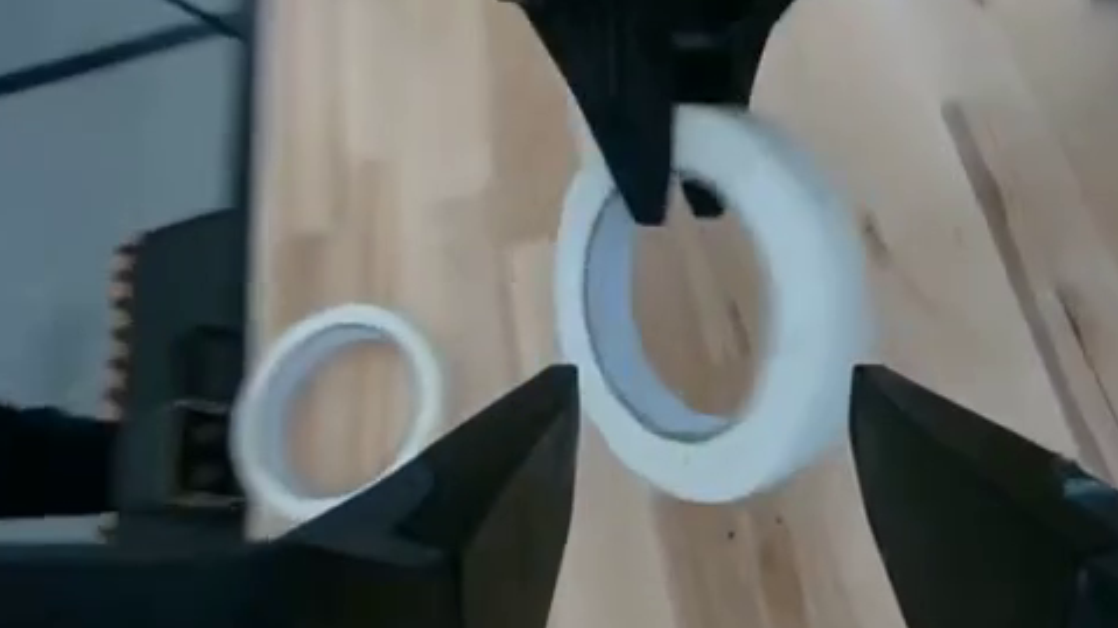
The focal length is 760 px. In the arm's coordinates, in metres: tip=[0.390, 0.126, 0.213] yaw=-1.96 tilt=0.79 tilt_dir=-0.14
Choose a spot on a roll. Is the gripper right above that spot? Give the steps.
Roll: pixel (710, 311)
Going straight down, the gripper lands at: (774, 473)
Gap right in the picture ~ -0.034 m
Gap up in the picture ~ 0.089 m
Picture right, in the arm's axes = (cos(yaw), sin(yaw)) = (cos(-1.96), sin(-1.96)) = (-0.379, -0.925)
Picture up, in the arm's axes = (-sin(yaw), cos(yaw)) = (0.925, -0.379)
Move = gap right * picture right + gap up * picture up = -0.034 * (-0.379, -0.925) + 0.089 * (0.925, -0.379) = (0.095, -0.002) m
New position = tip + move = (0.390, 0.126) + (0.095, -0.002) = (0.485, 0.124) m
Distance to move = sqrt(0.095**2 + (-0.002)**2) = 0.095 m
Lined up (within 0.02 m)? 0.095 >= 0.02, so no
